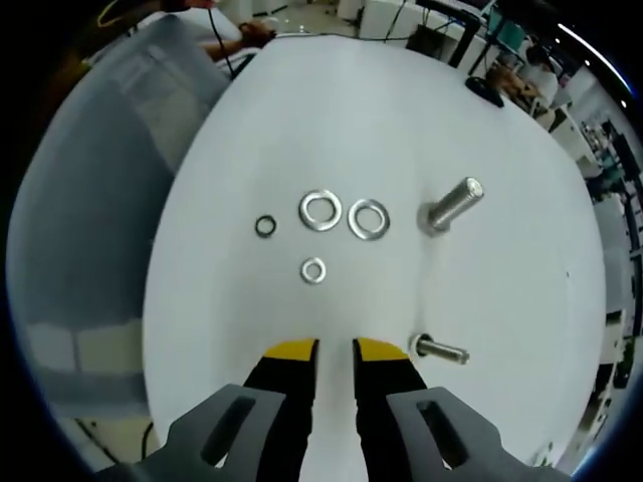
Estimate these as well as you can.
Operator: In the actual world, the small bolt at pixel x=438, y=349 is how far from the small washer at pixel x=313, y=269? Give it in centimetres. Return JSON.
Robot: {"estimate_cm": 10.6}
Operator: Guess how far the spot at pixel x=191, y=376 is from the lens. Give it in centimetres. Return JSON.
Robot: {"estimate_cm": 12.5}
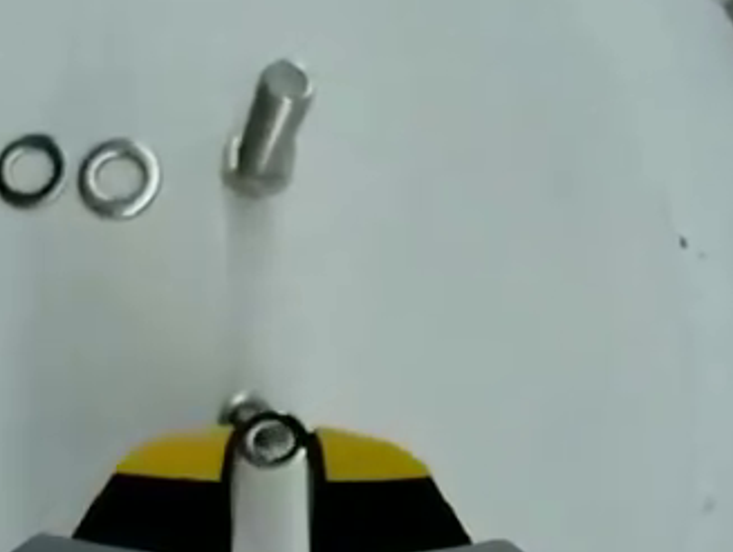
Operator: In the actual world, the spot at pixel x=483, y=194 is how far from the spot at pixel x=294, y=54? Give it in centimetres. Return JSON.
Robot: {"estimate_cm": 12.0}
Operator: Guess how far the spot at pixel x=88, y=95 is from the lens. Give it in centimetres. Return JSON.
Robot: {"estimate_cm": 17.6}
